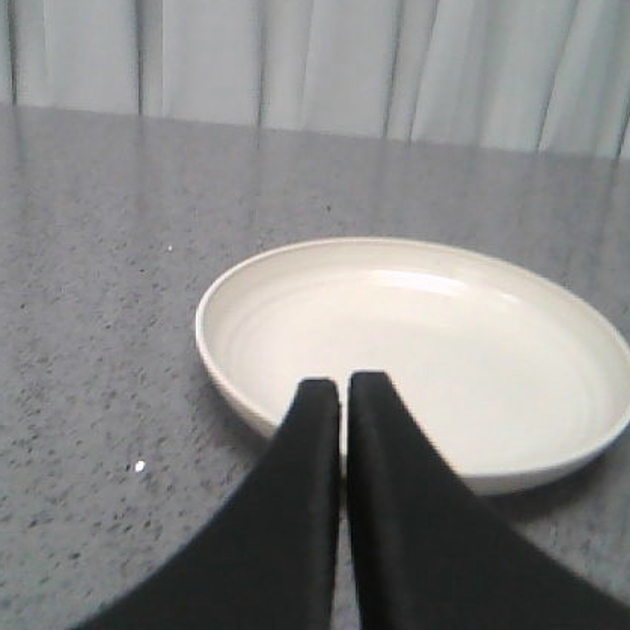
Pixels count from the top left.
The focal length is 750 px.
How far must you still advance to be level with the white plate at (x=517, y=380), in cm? 19.4 centimeters
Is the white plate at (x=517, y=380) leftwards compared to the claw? no
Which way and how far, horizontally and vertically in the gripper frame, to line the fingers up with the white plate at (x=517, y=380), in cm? right by 8.5 centimeters; down by 11.6 centimeters
